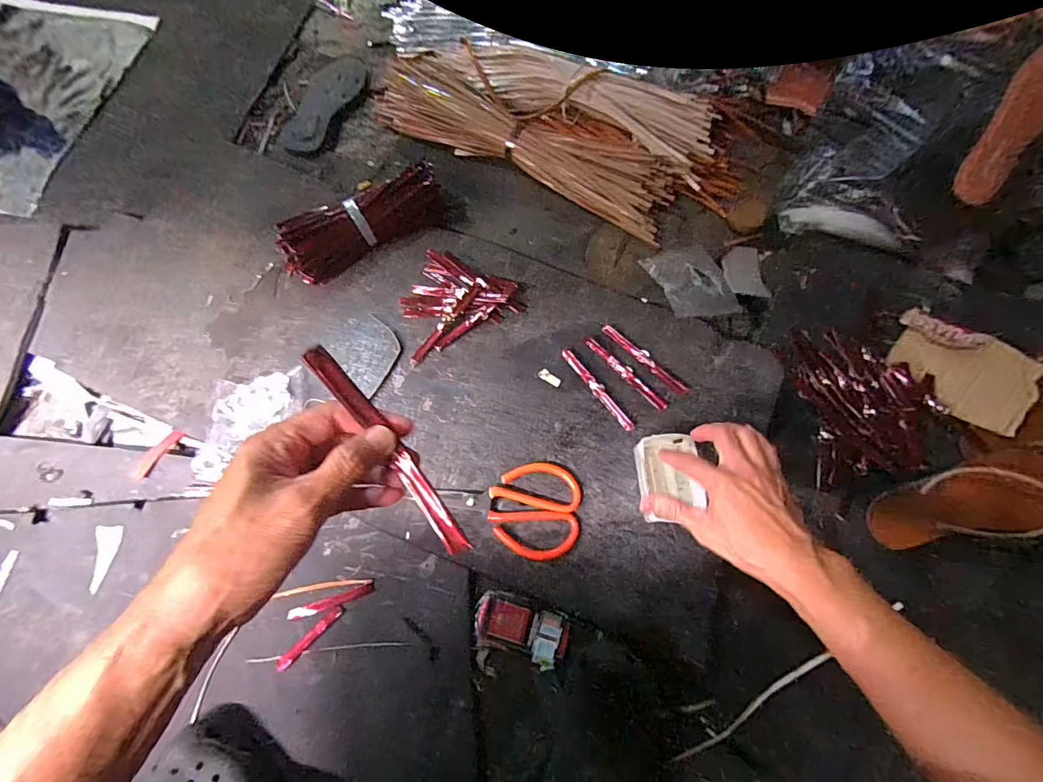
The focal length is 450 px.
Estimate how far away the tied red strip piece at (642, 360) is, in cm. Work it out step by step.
Endpoints: (604, 325), (686, 394)
True size ≈ 14.6 cm
Size in the image = √((686 − 604)² + (394 − 325)²) = 107 px
Distance from the camera = focal length × true size / size in the image = 450 × 14.6 / 107 = 61.4 cm
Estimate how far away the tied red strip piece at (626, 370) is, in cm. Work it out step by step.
Endpoints: (588, 338), (664, 409)
True size ≈ 14.1 cm
Size in the image = √((664 − 588)² + (409 − 338)²) = 104 px
Distance from the camera = focal length × true size / size in the image = 450 × 14.1 / 104 = 61.0 cm
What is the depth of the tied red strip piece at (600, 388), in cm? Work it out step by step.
Endpoints: (563, 348), (632, 431)
True size ≈ 14.3 cm
Size in the image = √((632 − 563)² + (431 − 348)²) = 108 px
Distance from the camera = focal length × true size / size in the image = 450 × 14.3 / 108 = 59.6 cm
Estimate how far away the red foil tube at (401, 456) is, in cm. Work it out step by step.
Endpoints: (312, 347), (466, 550)
True size ≈ 15.4 cm
Size in the image = √((466 − 312)² + (550 − 347)²) = 255 px
Distance from the camera = focal length × true size / size in the image = 450 × 15.4 / 255 = 27.2 cm
